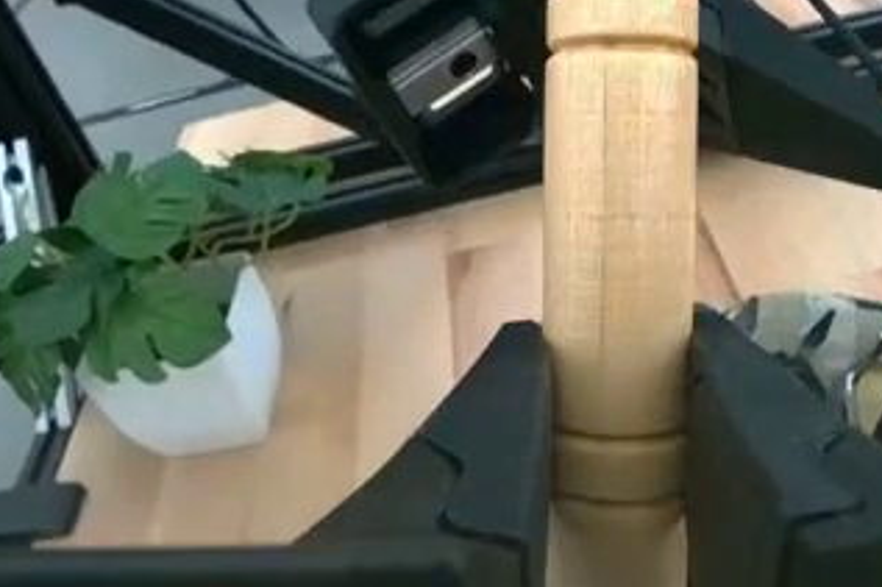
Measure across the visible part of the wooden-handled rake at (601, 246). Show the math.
Physical size ≈ 1.7 cm
Edges: (544, 246), (694, 248)
Size in pixels = sqrt((694 - 544)^2 + (248 - 246)^2) = 150 px
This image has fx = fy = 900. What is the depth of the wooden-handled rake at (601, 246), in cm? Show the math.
Depth = focal length * physical size / size in pixels = 900 * 1.7 / 150 = 10.2 cm
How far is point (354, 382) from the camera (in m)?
0.43
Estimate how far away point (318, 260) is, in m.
0.52
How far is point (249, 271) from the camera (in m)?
0.41
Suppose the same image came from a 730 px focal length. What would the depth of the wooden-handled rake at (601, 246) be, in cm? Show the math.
Depth = focal length * physical size / size in pixels = 730 * 1.7 / 150 = 8.3 cm
